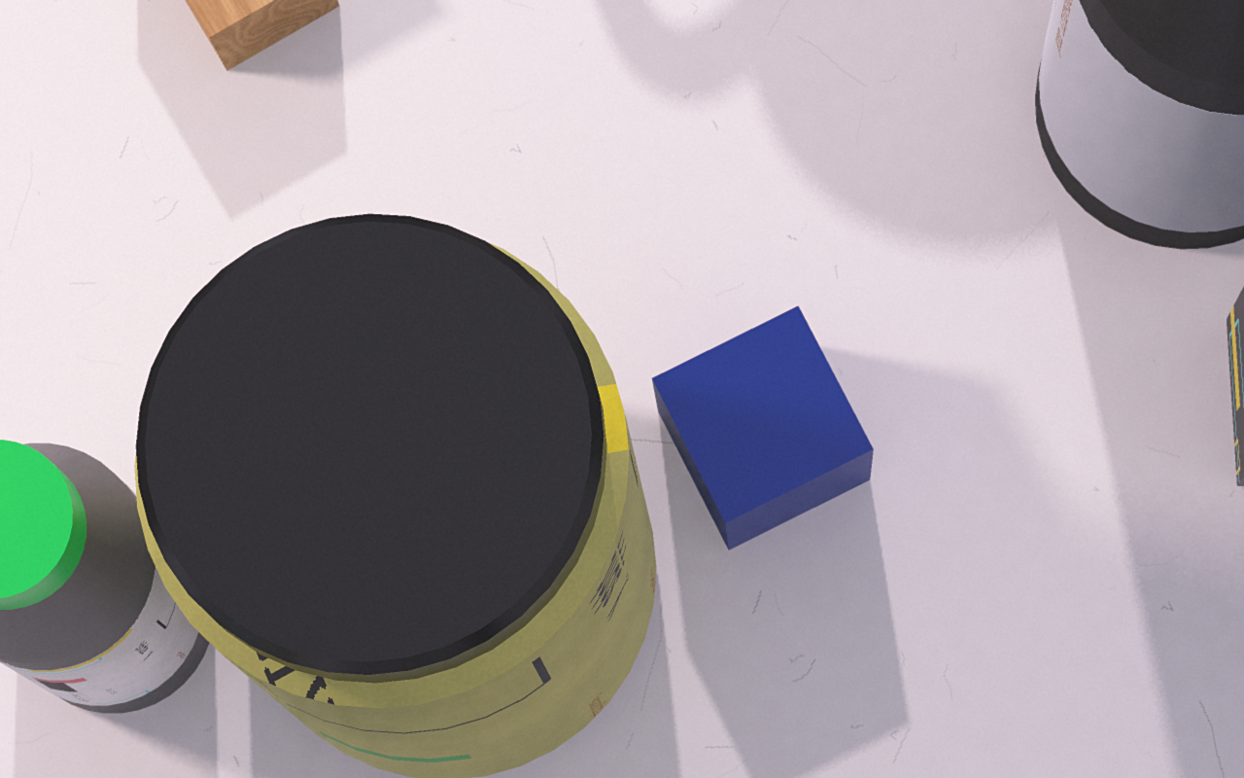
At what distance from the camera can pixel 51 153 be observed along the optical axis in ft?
2.571

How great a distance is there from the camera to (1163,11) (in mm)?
644

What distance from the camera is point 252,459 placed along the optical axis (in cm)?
61.1

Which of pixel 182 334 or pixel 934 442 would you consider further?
pixel 934 442

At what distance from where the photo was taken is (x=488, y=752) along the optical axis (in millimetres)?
707

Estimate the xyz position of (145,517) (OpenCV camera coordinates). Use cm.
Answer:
(-8.6, 2.3, 62.9)

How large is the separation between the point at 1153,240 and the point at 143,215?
22.4 centimetres

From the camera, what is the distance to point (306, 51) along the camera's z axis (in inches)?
30.94

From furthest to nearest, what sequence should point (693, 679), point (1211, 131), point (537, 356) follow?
point (693, 679) → point (1211, 131) → point (537, 356)

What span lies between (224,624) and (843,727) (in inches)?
7.33

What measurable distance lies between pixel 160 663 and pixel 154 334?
84 mm

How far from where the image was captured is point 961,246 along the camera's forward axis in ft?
2.522

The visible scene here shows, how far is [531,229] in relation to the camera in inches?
30.49

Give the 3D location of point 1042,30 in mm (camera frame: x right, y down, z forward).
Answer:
(94, -80, 778)

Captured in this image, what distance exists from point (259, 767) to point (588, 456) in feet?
0.577

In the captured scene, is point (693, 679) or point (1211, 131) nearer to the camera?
point (1211, 131)

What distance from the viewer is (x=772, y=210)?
30.42 inches
